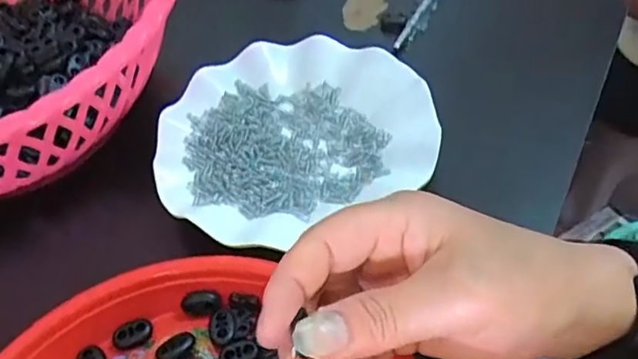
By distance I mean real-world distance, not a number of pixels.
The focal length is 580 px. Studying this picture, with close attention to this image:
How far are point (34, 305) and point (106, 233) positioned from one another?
6.6 centimetres

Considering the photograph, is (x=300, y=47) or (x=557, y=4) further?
(x=557, y=4)

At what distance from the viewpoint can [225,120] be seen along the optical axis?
39.4cm

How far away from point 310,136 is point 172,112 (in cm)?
9.4

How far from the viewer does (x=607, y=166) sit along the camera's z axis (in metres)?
0.942

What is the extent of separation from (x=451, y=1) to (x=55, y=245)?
18.08 inches

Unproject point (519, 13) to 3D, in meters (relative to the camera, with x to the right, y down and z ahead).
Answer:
(0.216, -0.179, 0.627)

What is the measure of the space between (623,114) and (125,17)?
713 millimetres

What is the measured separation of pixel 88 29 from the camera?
0.419 metres

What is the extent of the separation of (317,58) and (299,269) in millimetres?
240

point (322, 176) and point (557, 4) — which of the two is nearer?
point (322, 176)

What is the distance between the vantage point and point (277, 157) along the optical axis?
1.234 ft

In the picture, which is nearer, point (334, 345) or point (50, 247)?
point (334, 345)

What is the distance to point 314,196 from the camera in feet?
1.184

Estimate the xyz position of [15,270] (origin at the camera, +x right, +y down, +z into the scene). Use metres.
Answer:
(-0.202, 0.061, 0.387)

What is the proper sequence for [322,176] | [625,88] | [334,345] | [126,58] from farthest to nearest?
1. [625,88]
2. [322,176]
3. [126,58]
4. [334,345]

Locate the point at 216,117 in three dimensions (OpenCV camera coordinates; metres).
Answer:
(-0.069, -0.042, 0.396)

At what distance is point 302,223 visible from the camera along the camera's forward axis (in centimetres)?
34.8

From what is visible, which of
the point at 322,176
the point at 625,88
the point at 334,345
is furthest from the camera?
the point at 625,88

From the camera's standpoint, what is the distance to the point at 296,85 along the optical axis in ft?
1.362

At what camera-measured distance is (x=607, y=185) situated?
973 mm

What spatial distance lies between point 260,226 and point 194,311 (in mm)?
62

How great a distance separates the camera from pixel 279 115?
40.6cm
